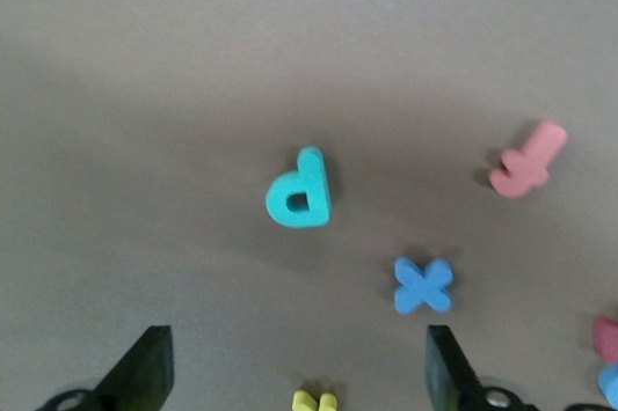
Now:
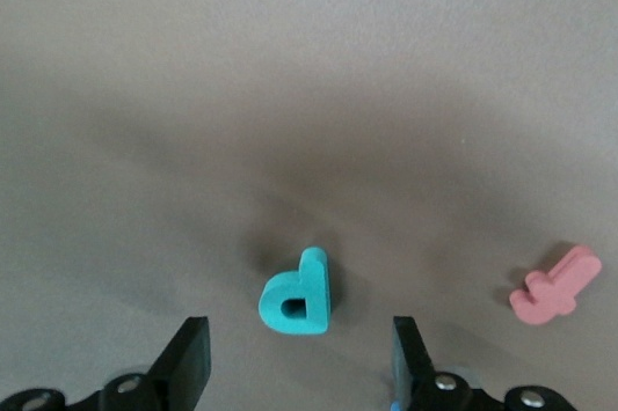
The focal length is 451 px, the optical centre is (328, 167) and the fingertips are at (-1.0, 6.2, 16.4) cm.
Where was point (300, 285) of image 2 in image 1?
[301, 181]
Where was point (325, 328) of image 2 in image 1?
[327, 219]
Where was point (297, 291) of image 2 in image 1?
[298, 186]
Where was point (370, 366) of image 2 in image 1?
[372, 254]
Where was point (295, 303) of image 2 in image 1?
[297, 197]
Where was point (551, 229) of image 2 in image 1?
[519, 108]
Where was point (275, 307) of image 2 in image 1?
[280, 202]
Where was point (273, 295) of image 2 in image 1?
[277, 192]
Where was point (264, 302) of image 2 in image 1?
[271, 199]
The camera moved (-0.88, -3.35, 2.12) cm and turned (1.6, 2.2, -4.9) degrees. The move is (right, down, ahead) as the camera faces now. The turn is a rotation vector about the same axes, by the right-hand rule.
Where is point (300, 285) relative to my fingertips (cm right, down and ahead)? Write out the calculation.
Match in image 1: (301, 181)
Lens distortion: small
Corrected for the turn = (301, 181) rotated by (-1.6, -2.2, 4.9) degrees = (282, 191)
Parallax in y = 191 - 285 = -94 px
Pixels from centre = 191 - 167 = 24 px
Depth = (focal length * move down - pixels from centre * move ahead) / parallax = (451 * (-3.35) - 24 * 2.12) / (-94) = (-1510.85 - 50.88) / (-94) = -1561.73 / (-94) = 16.6 cm
Right of the camera = (x - centre x) * depth / focal length = (300 - 328) * 16.6 / 451 = -1.0 cm
Down from the camera = (y - centre y) * depth / focal length = (285 - 167) * 16.6 / 451 = 4.3 cm
From the fingertips = (right, down, depth) - fingertips = (-1.0, 4.3, 16.6) - (-1.0, 6.2, 16.4) = (0.0, -1.9, 0.2) cm
Is that point where the fingertips would close? no
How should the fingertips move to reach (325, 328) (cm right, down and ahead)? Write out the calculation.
Match in image 1: (327, 219)
Lens distortion: small
Corrected for the turn = (327, 219) rotated by (-1.6, -2.2, 4.9) degrees = (305, 231)
Parallax in y = 231 - 328 = -97 px
Pixels from centre = 231 - 167 = 64 px
Depth = (focal length * move down - pixels from centre * move ahead) / parallax = (451 * (-3.35) - 64 * 2.12) / (-97) = (-1510.85 - 135.68) / (-97) = -1646.53 / (-97) = 17.0 cm
Right of the camera = (x - centre x) * depth / focal length = (325 - 328) * 17.0 / 451 = -0.1 cm
Down from the camera = (y - centre y) * depth / focal length = (328 - 167) * 17.0 / 451 = 6.1 cm
From the fingertips = (right, down, depth) - fingertips = (-0.1, 6.1, 17.0) - (-1.0, 6.2, 16.4) = (0.9, -0.1, 0.6) cm
Is that point where the fingertips would close? maybe
